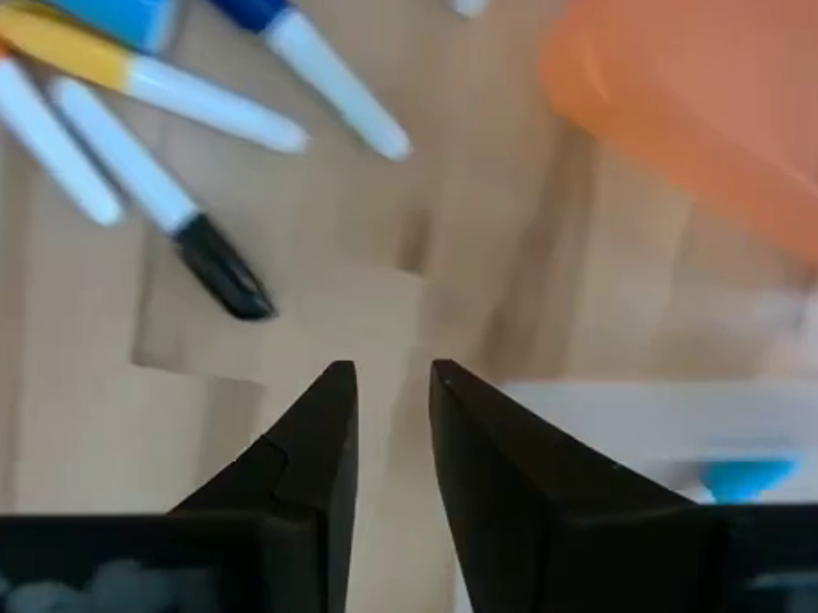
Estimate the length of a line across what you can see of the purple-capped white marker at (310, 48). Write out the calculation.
True size ≈ 1.2 cm
Opposite edges: (293, 68), (321, 36)
Size in the image = √((321 − 293)² + (68 − 36)²) = 43 px
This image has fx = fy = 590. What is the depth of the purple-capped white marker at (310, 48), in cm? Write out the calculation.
Depth = focal length × true size / size in the image = 590 × 1.2 / 43 = 16.5 cm
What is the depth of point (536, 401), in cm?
20.5
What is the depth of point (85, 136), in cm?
16.3
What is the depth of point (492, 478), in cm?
7.9
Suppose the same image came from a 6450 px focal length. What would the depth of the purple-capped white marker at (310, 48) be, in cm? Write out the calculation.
Depth = focal length × true size / size in the image = 6450 × 1.2 / 43 = 180.0 cm
